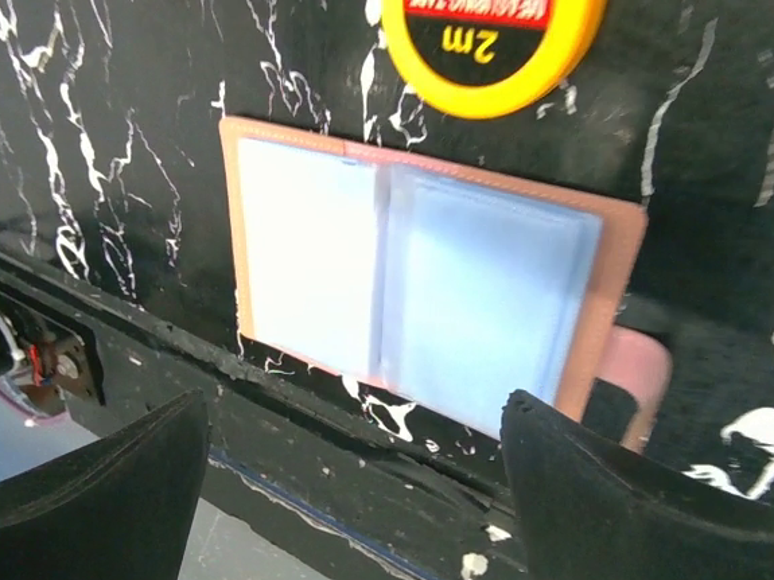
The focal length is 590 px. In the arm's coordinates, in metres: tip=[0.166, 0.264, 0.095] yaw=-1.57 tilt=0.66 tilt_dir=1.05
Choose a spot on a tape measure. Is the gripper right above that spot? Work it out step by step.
Tape measure: at (489, 46)
Going straight down, the gripper lands at: (471, 288)
Error right in the picture ≈ 0.003 m
Error up in the picture ≈ 0.078 m
Picture right, in the arm's axes = (cos(yaw), sin(yaw)) = (cos(-1.57), sin(-1.57)) = (0.001, -1.000)
Picture up, in the arm's axes = (-sin(yaw), cos(yaw)) = (1.000, 0.001)
Move = error right × picture right + error up × picture up = 0.003 × (0.001, -1.000) + 0.078 × (1.000, 0.001) = (0.078, -0.003) m
Target = tip + move = (0.166, 0.264) + (0.078, -0.003) = (0.244, 0.261) m
Distance to move = √(0.078² + (-0.003)²) = 0.078 m
Lined up (within 0.02 m)? 0.078 ≥ 0.02, so no
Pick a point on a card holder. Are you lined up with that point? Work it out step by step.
Card holder: at (423, 290)
Going straight down, the gripper lands at: (471, 288)
Error right in the picture ≈ -0.019 m
Error up in the picture ≈ -0.007 m
Picture right, in the arm's axes = (cos(yaw), sin(yaw)) = (cos(-1.57), sin(-1.57)) = (0.001, -1.000)
Picture up, in the arm's axes = (-sin(yaw), cos(yaw)) = (1.000, 0.001)
Move = error right × picture right + error up × picture up = -0.019 × (0.001, -1.000) + (-0.007) × (1.000, 0.001) = (-0.007, 0.019) m
Target = tip + move = (0.166, 0.264) + (-0.007, 0.019) = (0.159, 0.283) m
Distance to move = √((-0.007)² + 0.019²) = 0.02025 m
Lined up (within 0.02 m)? 0.02025 ≥ 0.02, so no
